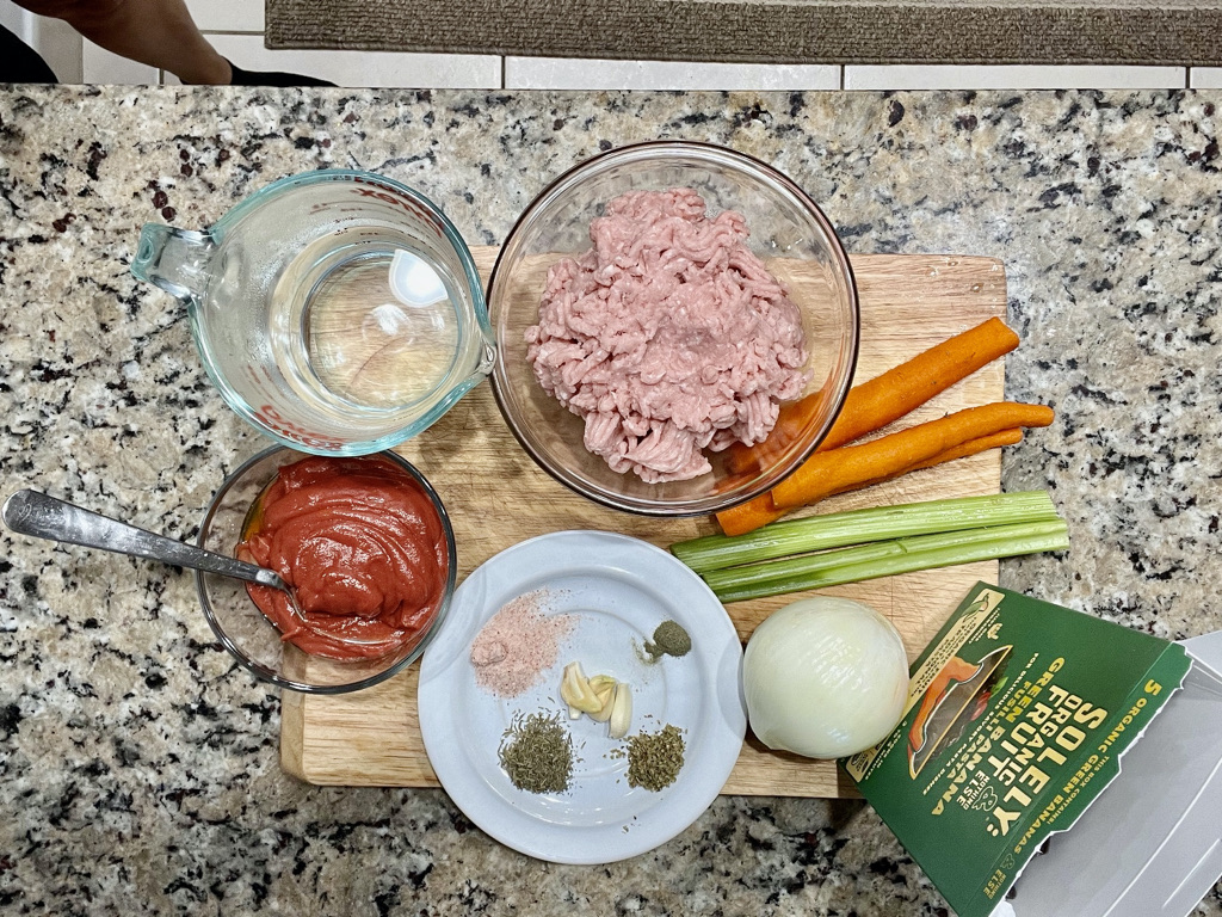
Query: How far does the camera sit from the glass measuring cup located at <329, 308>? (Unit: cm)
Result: 68.6 cm
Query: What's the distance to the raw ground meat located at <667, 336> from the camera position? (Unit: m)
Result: 0.619 m
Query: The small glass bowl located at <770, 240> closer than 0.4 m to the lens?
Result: no
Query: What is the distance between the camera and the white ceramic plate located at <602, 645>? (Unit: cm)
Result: 73.7 cm
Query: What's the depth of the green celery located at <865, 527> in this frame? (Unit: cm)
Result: 72.1 cm
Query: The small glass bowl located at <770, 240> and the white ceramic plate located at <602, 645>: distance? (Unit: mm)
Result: 245 mm
